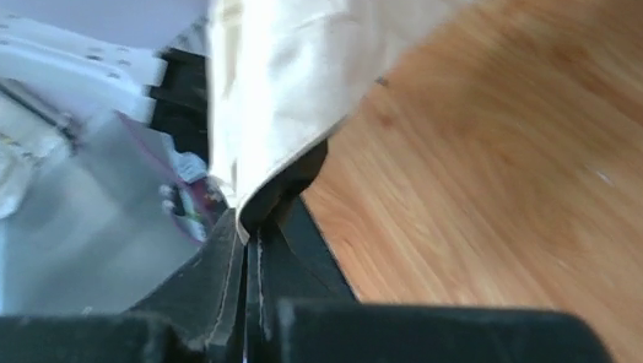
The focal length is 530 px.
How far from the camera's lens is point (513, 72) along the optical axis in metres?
0.50

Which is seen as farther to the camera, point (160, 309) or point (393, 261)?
point (393, 261)

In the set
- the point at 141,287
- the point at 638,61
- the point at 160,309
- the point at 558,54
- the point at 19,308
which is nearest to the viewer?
the point at 160,309

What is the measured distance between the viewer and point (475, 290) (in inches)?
16.97

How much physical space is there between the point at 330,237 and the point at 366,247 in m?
0.04

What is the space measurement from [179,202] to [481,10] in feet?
1.31

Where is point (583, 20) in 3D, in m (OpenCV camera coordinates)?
(0.231, -0.145, 0.497)

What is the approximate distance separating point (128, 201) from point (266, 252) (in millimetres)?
638

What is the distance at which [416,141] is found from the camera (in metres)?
0.52

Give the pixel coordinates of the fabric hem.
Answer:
(285, 48)

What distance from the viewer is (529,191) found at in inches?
17.61

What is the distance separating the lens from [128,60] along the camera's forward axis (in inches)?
19.42

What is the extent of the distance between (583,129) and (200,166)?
16.16 inches

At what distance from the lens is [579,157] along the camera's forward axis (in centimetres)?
44.2

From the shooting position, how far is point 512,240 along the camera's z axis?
0.43 metres

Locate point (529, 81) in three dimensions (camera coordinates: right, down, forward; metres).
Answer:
(0.182, -0.090, 0.494)

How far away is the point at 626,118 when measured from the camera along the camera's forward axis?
0.44 m

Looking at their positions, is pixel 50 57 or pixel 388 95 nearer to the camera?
pixel 50 57
